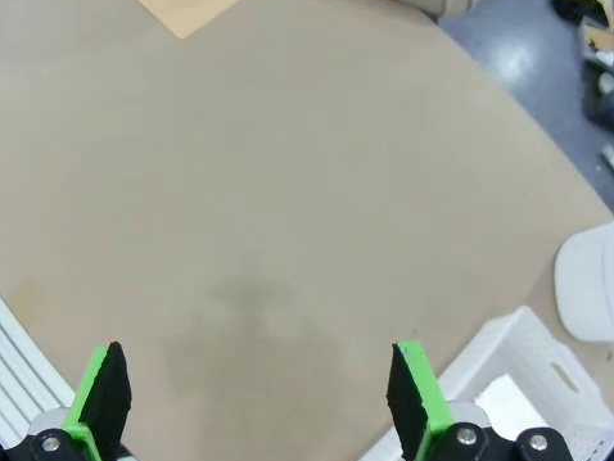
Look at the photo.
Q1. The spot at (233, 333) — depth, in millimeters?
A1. 444 mm.

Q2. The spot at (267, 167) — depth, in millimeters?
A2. 479 mm.

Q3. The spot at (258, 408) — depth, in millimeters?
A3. 434 mm.

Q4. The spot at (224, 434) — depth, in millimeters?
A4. 424 mm.

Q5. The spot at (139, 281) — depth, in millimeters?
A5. 442 mm.

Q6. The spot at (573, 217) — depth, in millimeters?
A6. 516 mm.

